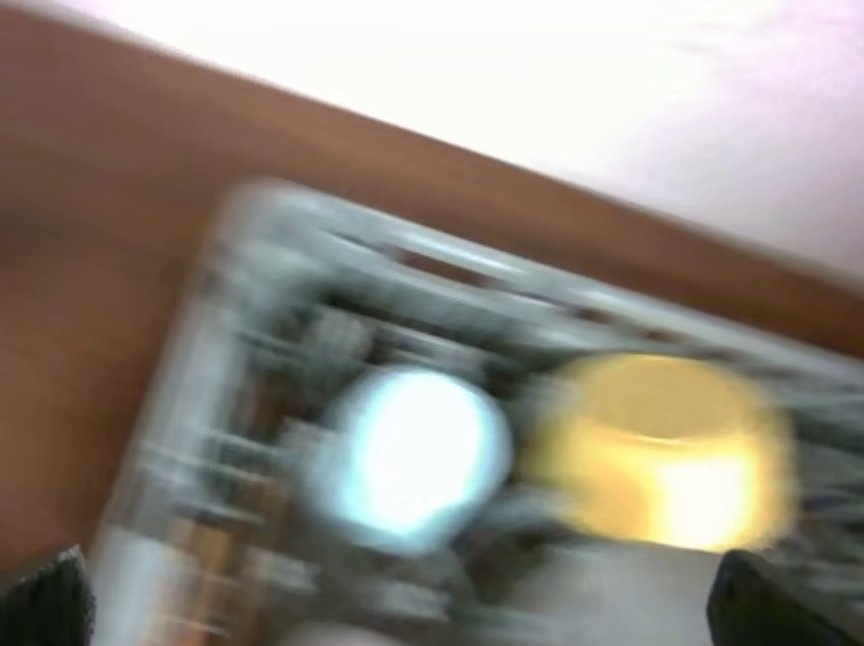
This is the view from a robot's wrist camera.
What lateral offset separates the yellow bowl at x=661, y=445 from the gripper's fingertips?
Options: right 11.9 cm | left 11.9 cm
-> right 11.9 cm
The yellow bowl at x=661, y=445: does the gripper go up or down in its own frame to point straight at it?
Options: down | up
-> down
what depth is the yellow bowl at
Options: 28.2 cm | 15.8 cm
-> 28.2 cm
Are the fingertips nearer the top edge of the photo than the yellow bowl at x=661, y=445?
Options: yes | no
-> no
